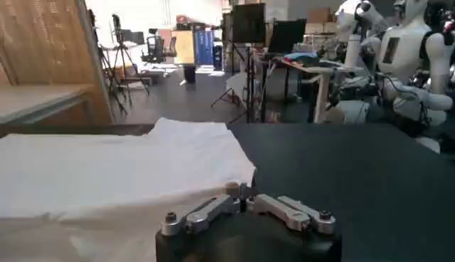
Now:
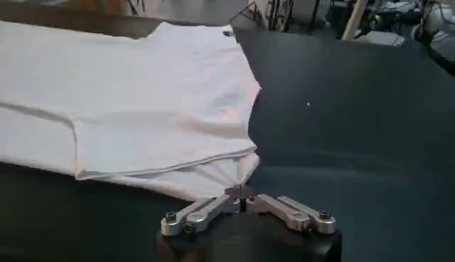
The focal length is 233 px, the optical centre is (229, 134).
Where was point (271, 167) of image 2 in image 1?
out of view
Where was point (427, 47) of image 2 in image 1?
[391, 110]
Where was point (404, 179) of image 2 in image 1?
out of view
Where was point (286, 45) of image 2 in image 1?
[266, 136]
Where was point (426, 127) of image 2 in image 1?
[427, 210]
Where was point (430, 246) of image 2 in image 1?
out of view
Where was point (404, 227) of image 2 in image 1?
out of view
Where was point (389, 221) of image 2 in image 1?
out of view
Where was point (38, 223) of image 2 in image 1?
out of view
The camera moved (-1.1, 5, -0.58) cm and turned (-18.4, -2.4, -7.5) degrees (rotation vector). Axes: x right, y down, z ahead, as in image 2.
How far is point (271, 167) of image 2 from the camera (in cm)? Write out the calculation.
Same point in image 1: out of view, so can't triangulate
Estimated depth ≈ 26.9 cm
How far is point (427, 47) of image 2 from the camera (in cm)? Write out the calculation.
Same point in image 1: (391, 110)
Lens distortion: small
Corrected for the turn = (391, 110) rotated by (18.4, 2.4, 7.5) degrees = (426, 53)
Shift in y = 53 - 47 = 6 px, too small to triangulate
Estimated depth ≈ 136.2 cm
